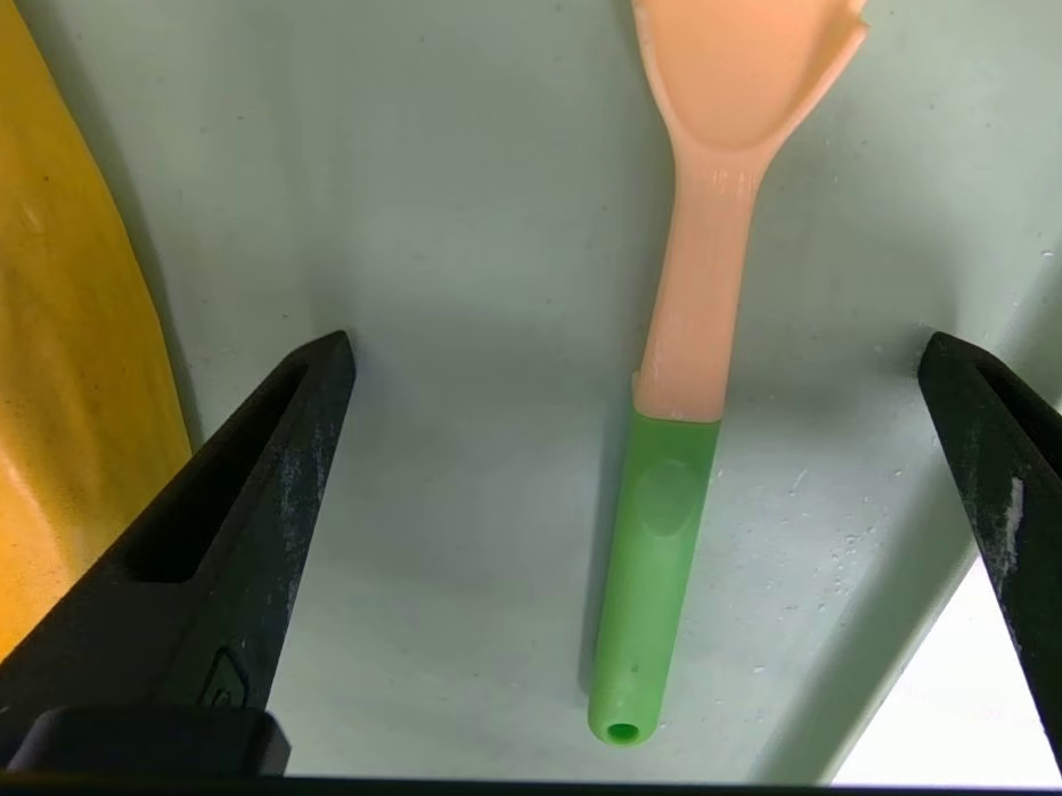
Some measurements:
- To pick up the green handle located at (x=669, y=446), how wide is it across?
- Around 1.4 centimeters.
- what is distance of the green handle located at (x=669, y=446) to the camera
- Around 11.8 centimeters.
